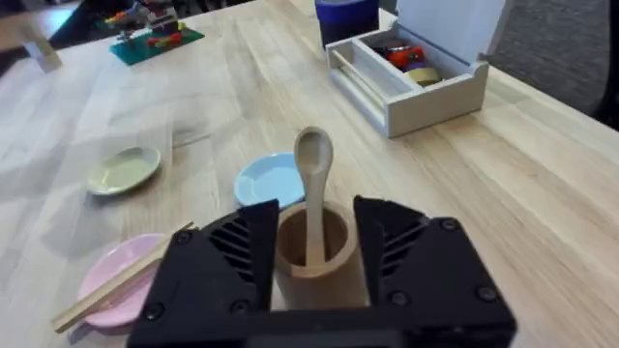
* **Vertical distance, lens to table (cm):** 22
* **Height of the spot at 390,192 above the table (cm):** 0
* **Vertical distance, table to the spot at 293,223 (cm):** 6
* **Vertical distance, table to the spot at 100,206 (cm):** 0
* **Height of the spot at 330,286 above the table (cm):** 5
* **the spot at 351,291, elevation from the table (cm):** 3
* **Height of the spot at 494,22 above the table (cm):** 9
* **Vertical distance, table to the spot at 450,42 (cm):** 6
